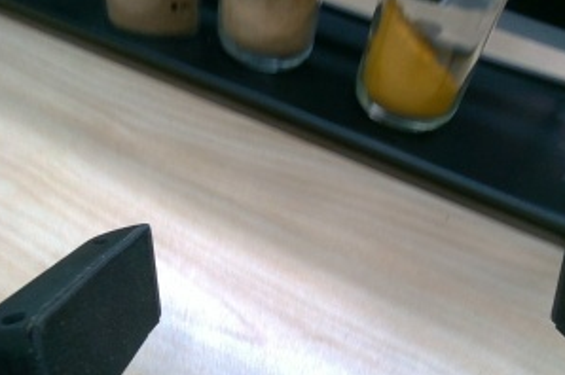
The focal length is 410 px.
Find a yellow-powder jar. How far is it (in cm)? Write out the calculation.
Pixel: (429, 59)
Opposite edges: (370, 32), (476, 62)
Apparent size = sqrt((476 - 370)**2 + (62 - 32)**2) = 110 px
Real size ~ 5.8 cm
Depth = focal length * real size / apparent size = 410 * 5.8 / 110 = 21.6 cm
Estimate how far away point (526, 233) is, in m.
0.20
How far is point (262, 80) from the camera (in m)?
0.23
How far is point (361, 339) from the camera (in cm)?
13.4
